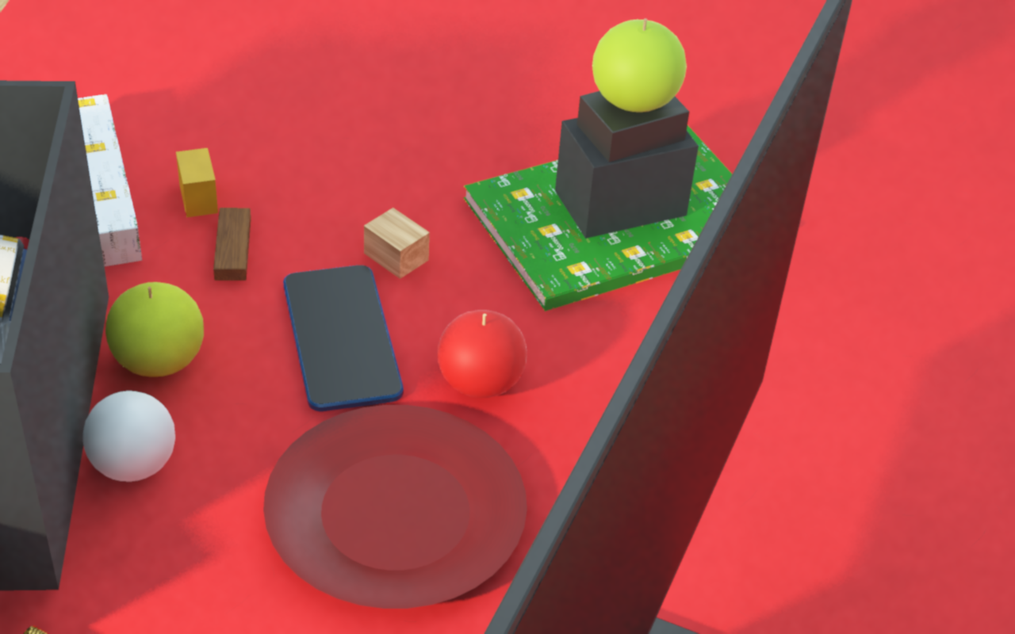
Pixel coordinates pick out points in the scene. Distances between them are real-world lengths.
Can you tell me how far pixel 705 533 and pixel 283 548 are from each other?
31.1cm

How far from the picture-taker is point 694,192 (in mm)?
1486

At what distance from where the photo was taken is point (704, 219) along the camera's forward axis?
57.51 inches

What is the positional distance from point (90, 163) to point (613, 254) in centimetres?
46.3

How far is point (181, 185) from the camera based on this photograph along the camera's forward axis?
145.4 centimetres

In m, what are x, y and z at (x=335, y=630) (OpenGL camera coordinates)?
(-0.120, -0.218, -1.143)

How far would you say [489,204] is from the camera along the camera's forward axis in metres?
1.459

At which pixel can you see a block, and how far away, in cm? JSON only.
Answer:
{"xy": [396, 242], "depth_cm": 139.0}

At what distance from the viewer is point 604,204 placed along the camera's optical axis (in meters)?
1.411

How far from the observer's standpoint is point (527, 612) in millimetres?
640

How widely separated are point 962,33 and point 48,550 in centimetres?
109.3

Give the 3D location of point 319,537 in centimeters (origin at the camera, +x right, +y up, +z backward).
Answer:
(-13.6, -16.0, -119.2)

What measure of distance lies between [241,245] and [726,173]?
1.466ft

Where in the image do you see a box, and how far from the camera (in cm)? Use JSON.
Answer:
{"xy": [630, 126], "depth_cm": 136.7}

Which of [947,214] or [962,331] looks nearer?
[962,331]

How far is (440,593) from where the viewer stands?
115.2 centimetres

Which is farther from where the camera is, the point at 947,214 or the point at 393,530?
the point at 947,214

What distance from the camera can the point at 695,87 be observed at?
162.9 centimetres

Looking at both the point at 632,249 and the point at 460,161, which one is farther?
the point at 460,161
